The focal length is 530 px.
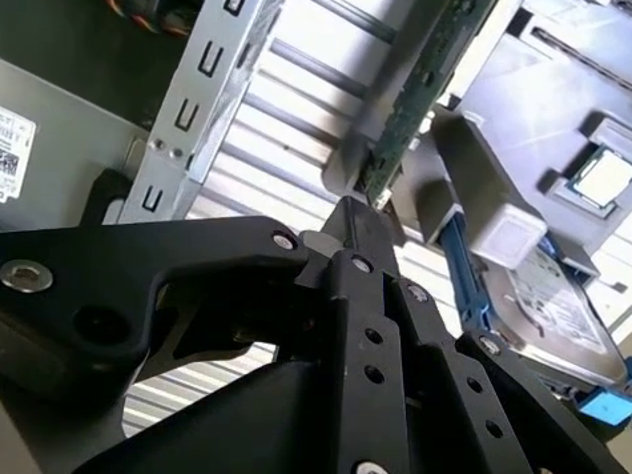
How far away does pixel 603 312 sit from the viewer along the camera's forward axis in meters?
0.436

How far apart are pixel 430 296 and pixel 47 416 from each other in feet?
0.280

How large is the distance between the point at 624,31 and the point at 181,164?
0.937ft

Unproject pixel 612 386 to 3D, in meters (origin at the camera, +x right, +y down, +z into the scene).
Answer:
(0.160, 0.081, 0.274)

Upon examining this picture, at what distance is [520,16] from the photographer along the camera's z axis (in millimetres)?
307

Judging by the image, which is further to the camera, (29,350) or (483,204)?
(483,204)

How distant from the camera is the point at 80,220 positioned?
8.42 inches

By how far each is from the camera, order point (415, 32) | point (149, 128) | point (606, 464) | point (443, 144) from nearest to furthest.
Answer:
point (606, 464) < point (149, 128) < point (415, 32) < point (443, 144)

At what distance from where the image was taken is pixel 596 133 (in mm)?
340

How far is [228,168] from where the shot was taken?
382mm

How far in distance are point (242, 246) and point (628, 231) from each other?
1.274 ft

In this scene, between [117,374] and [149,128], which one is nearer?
[117,374]

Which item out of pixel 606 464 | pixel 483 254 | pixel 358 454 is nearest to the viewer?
pixel 358 454

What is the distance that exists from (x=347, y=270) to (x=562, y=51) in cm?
27.9

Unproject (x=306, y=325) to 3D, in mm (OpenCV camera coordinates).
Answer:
(-2, 18, 109)

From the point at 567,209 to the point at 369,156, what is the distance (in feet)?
0.522

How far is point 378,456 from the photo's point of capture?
0.065 meters

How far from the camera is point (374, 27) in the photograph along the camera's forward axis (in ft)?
1.083

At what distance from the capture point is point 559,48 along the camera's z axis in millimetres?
315

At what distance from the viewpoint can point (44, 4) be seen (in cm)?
26.1

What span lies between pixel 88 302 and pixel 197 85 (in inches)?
4.94

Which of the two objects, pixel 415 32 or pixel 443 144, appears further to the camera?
pixel 443 144

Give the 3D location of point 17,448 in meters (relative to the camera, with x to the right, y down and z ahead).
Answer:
(-0.035, 0.025, 0.063)
